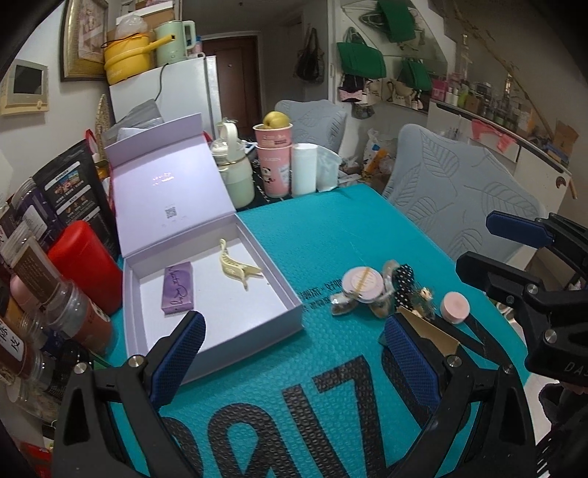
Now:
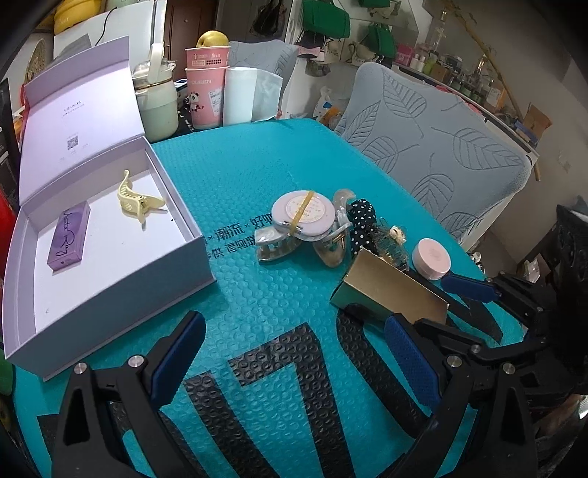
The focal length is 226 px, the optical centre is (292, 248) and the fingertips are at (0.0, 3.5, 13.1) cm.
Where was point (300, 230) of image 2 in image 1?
[360, 296]
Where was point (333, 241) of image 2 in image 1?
[381, 301]
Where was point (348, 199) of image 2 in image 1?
[393, 268]
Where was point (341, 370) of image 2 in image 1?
[382, 384]
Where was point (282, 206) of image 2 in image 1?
[349, 279]
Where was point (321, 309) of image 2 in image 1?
[372, 346]
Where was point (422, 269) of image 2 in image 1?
[446, 316]
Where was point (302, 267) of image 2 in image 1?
[360, 318]
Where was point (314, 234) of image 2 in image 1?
[369, 299]
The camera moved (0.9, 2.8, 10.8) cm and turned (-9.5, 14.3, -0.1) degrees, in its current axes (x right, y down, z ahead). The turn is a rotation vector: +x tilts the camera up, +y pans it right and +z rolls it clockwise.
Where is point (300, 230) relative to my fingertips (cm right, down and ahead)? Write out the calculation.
In image 1: (360, 296)
Lens distortion: too large to triangulate
Depth ≈ 18.1 cm
Right of the camera = (x - centre x) × depth / focal length = (300 - 292) × 18.1 / 226 = 0.6 cm
Down from the camera = (y - centre y) × depth / focal length = (230 - 248) × 18.1 / 226 = -1.4 cm
From the fingertips = (right, down, depth) - fingertips = (0.6, -1.4, 18.1) - (0.0, 3.5, 13.1) = (0.6, -4.9, 5.0) cm
Would the fingertips close on that exact spot? no
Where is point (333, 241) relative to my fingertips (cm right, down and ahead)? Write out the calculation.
In image 1: (381, 301)
Lens distortion: too large to triangulate
Depth ≈ 20.4 cm
Right of the camera = (x - centre x) × depth / focal length = (333 - 292) × 20.4 / 226 = 3.7 cm
Down from the camera = (y - centre y) × depth / focal length = (241 - 248) × 20.4 / 226 = -0.6 cm
From the fingertips = (right, down, depth) - fingertips = (3.7, -0.6, 20.4) - (0.0, 3.5, 13.1) = (3.7, -4.1, 7.3) cm
Would the fingertips close on that exact spot? no
